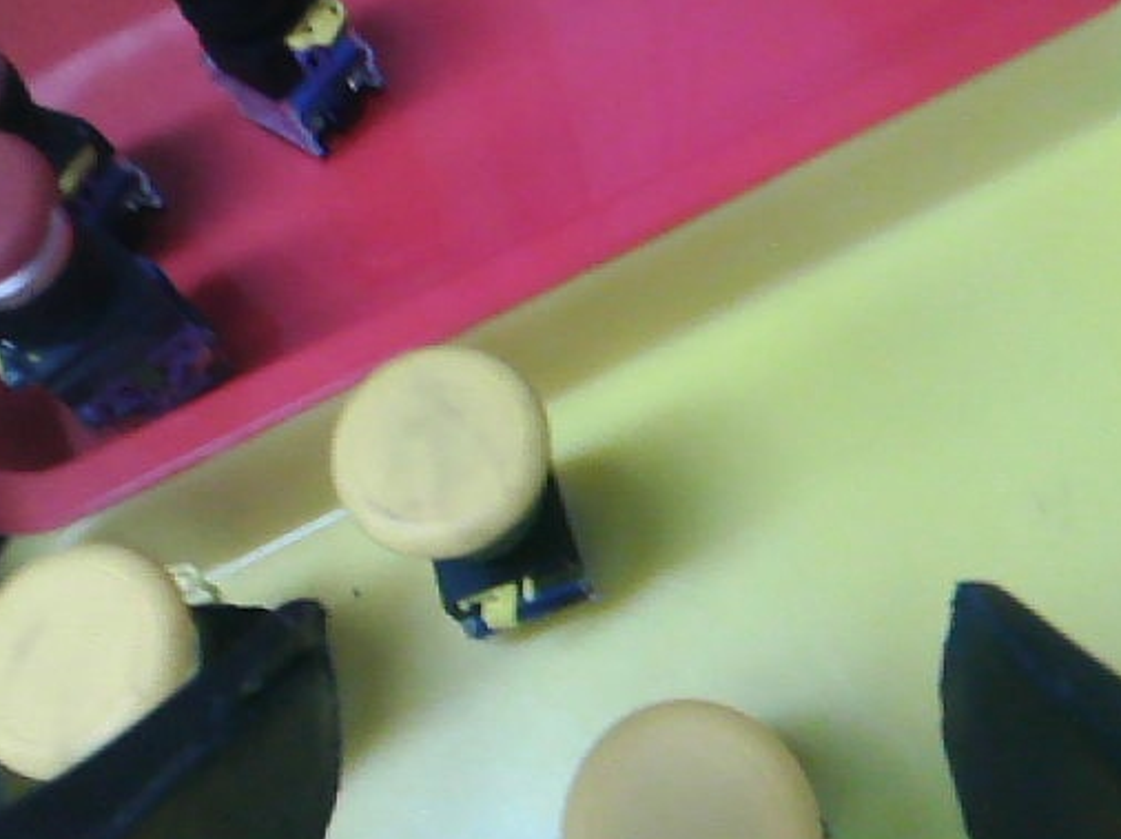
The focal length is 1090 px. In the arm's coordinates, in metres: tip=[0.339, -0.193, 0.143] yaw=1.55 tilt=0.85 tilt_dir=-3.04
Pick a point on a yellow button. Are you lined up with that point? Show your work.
Yellow button: at (694, 835)
Spot straight below the gripper: (706, 755)
Offset right in the image ~ -0.002 m
Offset up in the image ~ -0.011 m
Image right, in the arm's axes = (cos(yaw), sin(yaw)) = (cos(1.55), sin(1.55)) = (0.021, 1.000)
Image up, in the arm's axes = (-sin(yaw), cos(yaw)) = (-1.000, 0.021)
Move = offset right * image right + offset up * image up = -0.002 * (0.021, 1.000) + (-0.011) * (-1.000, 0.021) = (0.011, -0.002) m
New position = tip + move = (0.339, -0.193) + (0.011, -0.002) = (0.350, -0.195) m
Length of the move = sqrt(0.011**2 + (-0.002)**2) = 0.011 m
Lined up (within 0.02 m)? 0.011 < 0.02, so yes
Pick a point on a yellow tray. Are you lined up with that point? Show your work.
Yellow tray: at (1020, 342)
Spot straight below the gripper: (706, 755)
Offset right in the image ~ 0.074 m
Offset up in the image ~ 0.104 m
Image right, in the arm's axes = (cos(yaw), sin(yaw)) = (cos(1.55), sin(1.55)) = (0.021, 1.000)
Image up, in the arm's axes = (-sin(yaw), cos(yaw)) = (-1.000, 0.021)
Move = offset right * image right + offset up * image up = 0.074 * (0.021, 1.000) + 0.104 * (-1.000, 0.021) = (-0.102, 0.076) m
New position = tip + move = (0.339, -0.193) + (-0.102, 0.076) = (0.237, -0.117) m
Length of the move = sqrt((-0.102)**2 + 0.076**2) = 0.127 m
Lined up (within 0.02 m)? 0.127 >= 0.02, so no
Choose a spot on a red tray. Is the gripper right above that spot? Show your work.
Red tray: at (616, 47)
Spot straight below the gripper: (706, 755)
Offset right in the image ~ -0.023 m
Offset up in the image ~ 0.205 m
Image right, in the arm's axes = (cos(yaw), sin(yaw)) = (cos(1.55), sin(1.55)) = (0.021, 1.000)
Image up, in the arm's axes = (-sin(yaw), cos(yaw)) = (-1.000, 0.021)
Move = offset right * image right + offset up * image up = -0.023 * (0.021, 1.000) + 0.205 * (-1.000, 0.021) = (-0.205, -0.019) m
New position = tip + move = (0.339, -0.193) + (-0.205, -0.019) = (0.134, -0.212) m
Length of the move = sqrt((-0.205)**2 + (-0.019)**2) = 0.206 m
Lined up (within 0.02 m)? 0.206 >= 0.02, so no
